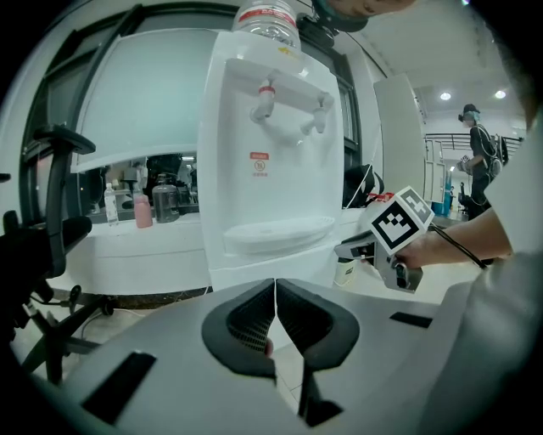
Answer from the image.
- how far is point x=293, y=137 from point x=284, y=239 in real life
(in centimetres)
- Roughly 19.5 centimeters.
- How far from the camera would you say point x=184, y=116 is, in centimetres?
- Looks like 56.8 centimeters.
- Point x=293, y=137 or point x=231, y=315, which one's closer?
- Point x=231, y=315.
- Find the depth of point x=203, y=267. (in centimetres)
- Roughly 47.9 centimeters from the viewpoint.
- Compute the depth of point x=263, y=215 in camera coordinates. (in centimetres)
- The camera is 23.1 centimeters from point x=263, y=215.
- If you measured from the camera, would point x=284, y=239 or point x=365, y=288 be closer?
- Point x=284, y=239.
